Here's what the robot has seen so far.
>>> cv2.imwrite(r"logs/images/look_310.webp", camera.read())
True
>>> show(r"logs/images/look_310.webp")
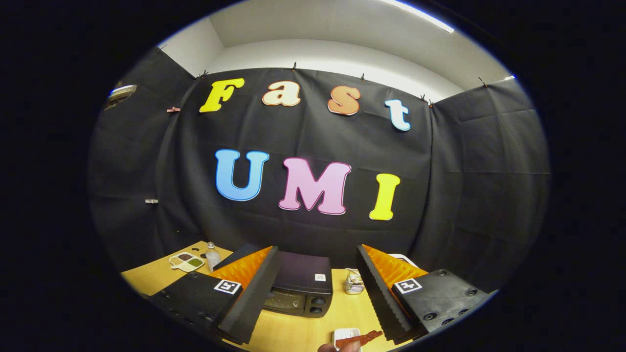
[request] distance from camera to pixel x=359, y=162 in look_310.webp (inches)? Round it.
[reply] 34 in
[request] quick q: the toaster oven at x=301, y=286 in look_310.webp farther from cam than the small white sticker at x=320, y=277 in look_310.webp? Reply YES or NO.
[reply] NO
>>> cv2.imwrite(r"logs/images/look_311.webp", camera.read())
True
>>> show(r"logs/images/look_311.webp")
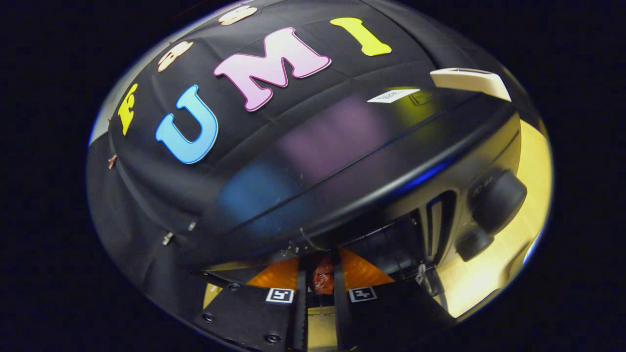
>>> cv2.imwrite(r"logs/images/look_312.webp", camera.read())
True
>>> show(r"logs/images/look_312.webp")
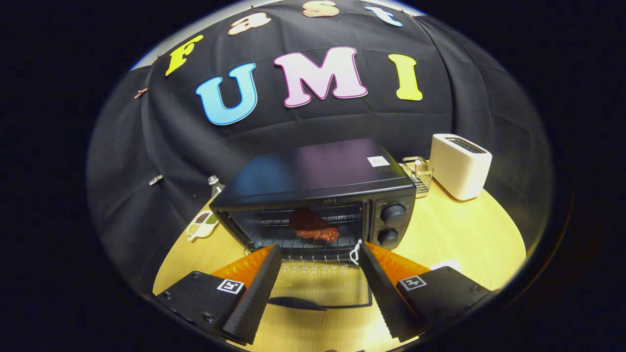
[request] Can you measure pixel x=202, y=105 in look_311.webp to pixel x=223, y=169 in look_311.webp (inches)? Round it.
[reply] 12 in
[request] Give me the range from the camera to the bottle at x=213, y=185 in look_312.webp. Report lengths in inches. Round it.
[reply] 14 in
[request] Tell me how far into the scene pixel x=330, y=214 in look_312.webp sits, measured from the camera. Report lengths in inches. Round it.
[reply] 14 in
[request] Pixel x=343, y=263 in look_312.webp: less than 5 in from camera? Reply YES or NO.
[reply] NO
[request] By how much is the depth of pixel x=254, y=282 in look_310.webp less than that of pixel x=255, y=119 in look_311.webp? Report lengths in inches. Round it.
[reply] 16 in
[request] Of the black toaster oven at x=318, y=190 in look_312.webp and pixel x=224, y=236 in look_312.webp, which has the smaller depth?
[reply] the black toaster oven at x=318, y=190 in look_312.webp
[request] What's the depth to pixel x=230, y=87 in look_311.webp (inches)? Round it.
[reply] 16 in
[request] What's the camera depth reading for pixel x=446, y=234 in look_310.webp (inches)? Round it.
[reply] 29 in
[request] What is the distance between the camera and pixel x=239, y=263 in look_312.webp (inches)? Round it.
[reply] 4 in
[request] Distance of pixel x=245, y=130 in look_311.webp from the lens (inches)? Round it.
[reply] 19 in
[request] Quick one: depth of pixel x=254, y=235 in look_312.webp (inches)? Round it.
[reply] 13 in
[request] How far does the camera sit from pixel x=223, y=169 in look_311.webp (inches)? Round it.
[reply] 22 in
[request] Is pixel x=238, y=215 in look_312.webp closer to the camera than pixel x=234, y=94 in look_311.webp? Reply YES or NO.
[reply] YES
